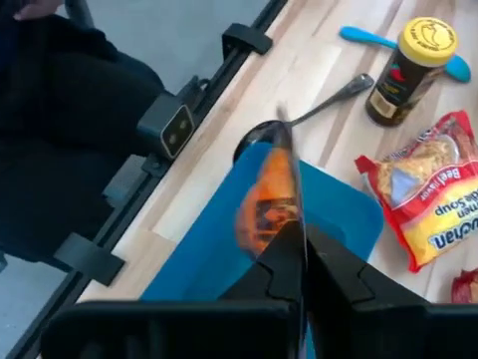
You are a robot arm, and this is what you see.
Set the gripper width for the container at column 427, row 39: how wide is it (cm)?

4.7

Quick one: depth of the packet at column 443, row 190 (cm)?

29.2

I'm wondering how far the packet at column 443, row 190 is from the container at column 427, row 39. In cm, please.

13.4

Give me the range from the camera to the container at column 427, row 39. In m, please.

0.276

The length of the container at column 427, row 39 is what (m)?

0.114

